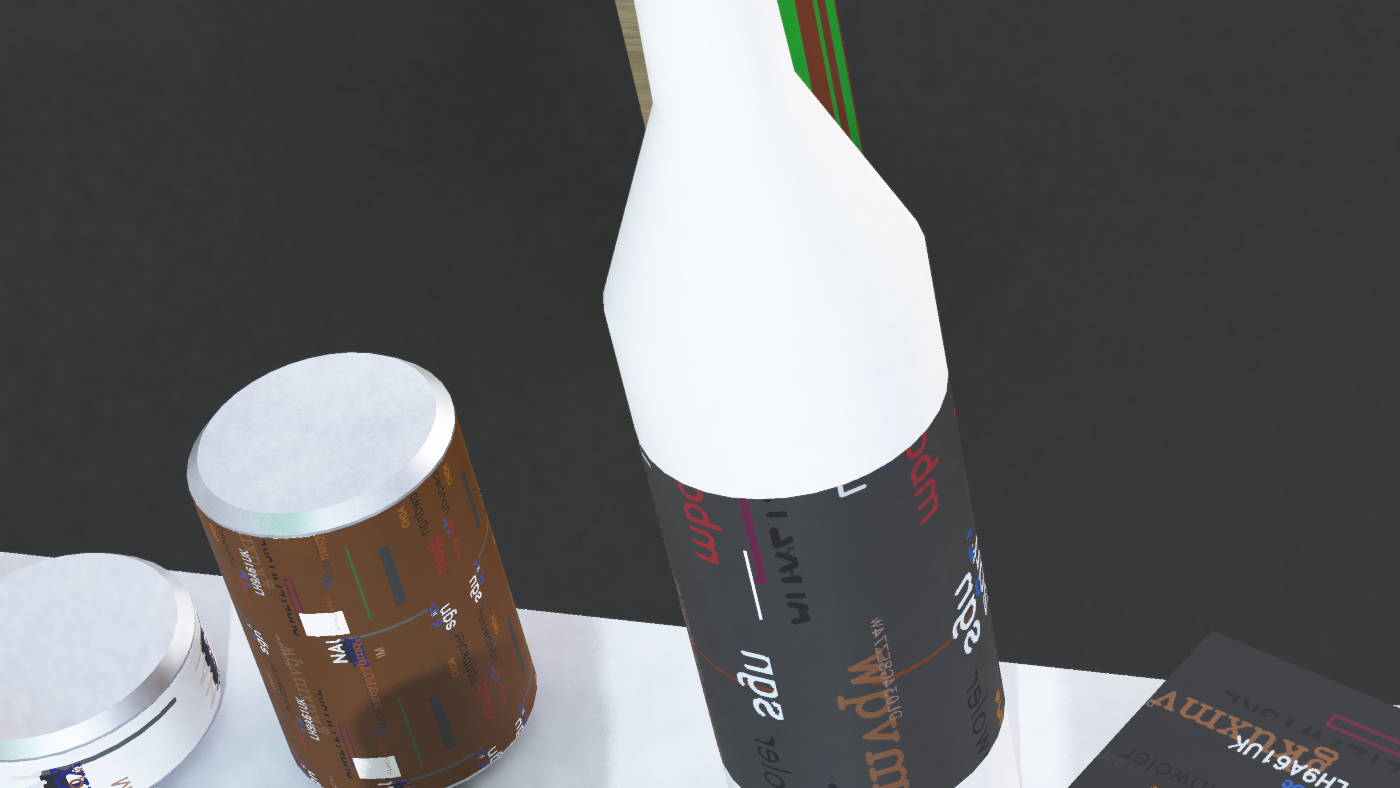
- 3D dist the point at (231,384) to the can at (365,572): 1.60 meters
- the can at (365,572) distance from lens: 0.80 meters
- camera range to the point at (294,460): 0.80 meters
- more distant: the point at (1268,18) or the point at (60,601): The point at (1268,18)
- the point at (207,278) farther than the point at (615,562) by: 0.37 meters
- range to the point at (157,57): 2.78 meters
- the point at (231,384) z-depth: 2.37 meters
